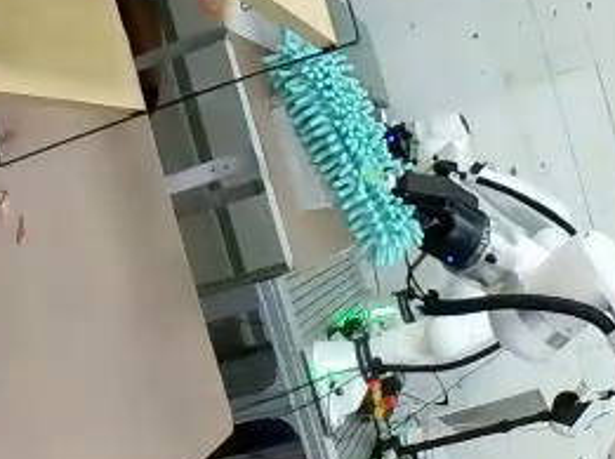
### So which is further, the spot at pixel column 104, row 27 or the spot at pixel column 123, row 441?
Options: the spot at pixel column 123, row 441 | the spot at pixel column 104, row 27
the spot at pixel column 123, row 441

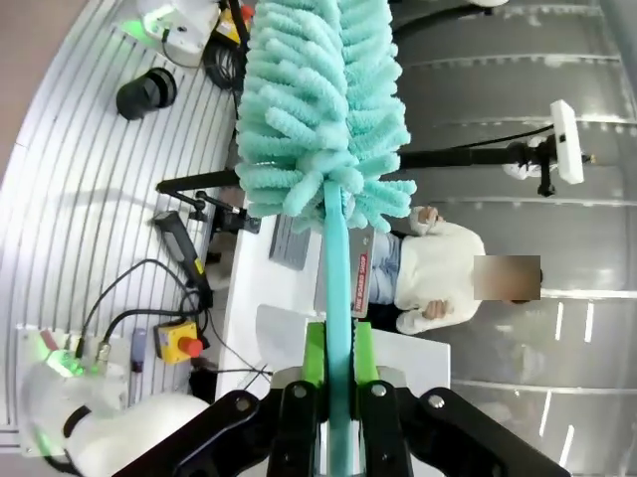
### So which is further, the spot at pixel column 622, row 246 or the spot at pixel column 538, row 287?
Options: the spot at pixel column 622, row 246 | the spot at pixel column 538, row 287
the spot at pixel column 622, row 246

